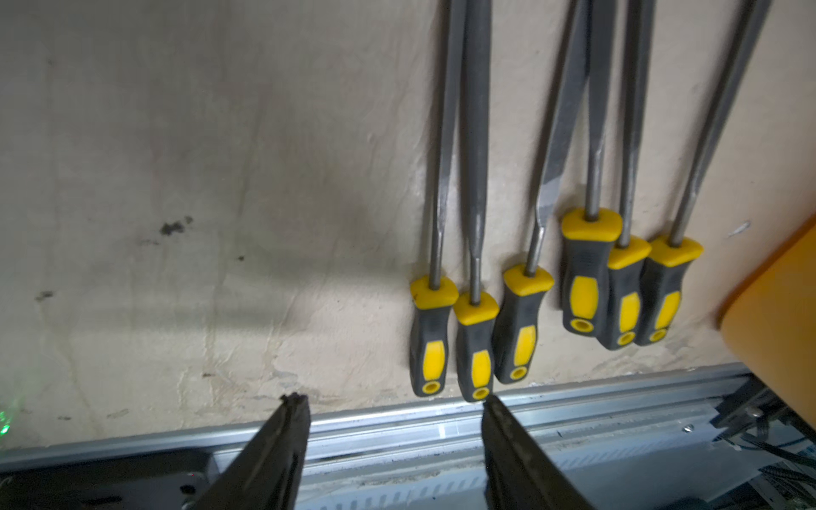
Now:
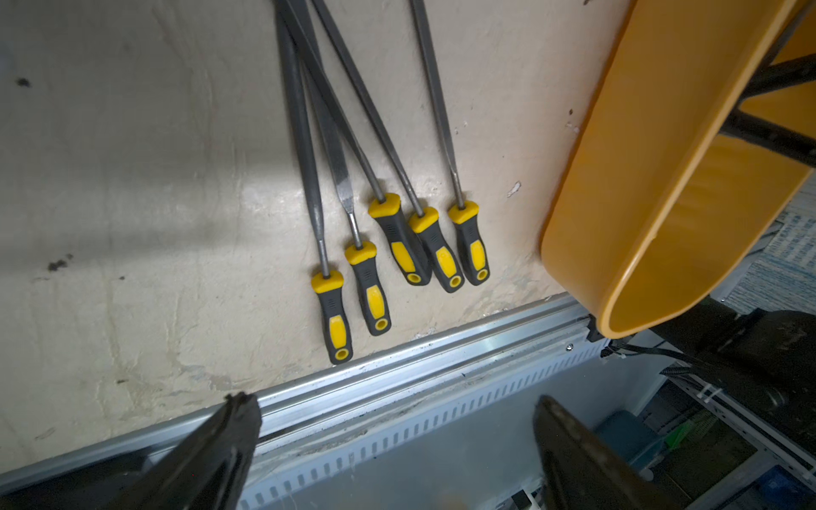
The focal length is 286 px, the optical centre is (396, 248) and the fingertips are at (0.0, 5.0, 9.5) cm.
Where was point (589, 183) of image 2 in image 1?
out of view
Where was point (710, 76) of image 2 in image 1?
out of view
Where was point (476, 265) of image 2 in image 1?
[658, 323]
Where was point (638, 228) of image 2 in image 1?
out of view
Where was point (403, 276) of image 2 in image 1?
[563, 318]
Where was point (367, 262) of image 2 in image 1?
[536, 296]
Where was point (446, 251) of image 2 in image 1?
[635, 299]
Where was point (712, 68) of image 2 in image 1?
out of view
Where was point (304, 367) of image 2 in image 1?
[399, 395]
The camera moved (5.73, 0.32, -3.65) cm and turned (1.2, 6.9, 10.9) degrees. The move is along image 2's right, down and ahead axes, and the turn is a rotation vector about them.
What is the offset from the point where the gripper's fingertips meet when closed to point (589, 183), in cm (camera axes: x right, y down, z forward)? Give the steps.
Same point in image 1: out of view, so can't triangulate
Depth ≈ 17.0 cm
Right of the camera ≈ 11.5 cm
Down from the camera ≈ -3.6 cm
Offset = (right, down, depth) - fingertips = (11.5, -3.6, 17.0) - (0.0, 5.0, 9.5) = (11.5, -8.6, 7.5) cm
Between the fingers? no
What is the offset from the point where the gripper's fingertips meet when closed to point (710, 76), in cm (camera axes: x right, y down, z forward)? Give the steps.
Same point in image 1: out of view, so can't triangulate
Depth ≈ 11.6 cm
Right of the camera ≈ 12.8 cm
Down from the camera ≈ -6.5 cm
Offset = (right, down, depth) - fingertips = (12.8, -6.5, 11.6) - (0.0, 5.0, 9.5) = (12.8, -11.5, 2.1) cm
Between the fingers? no
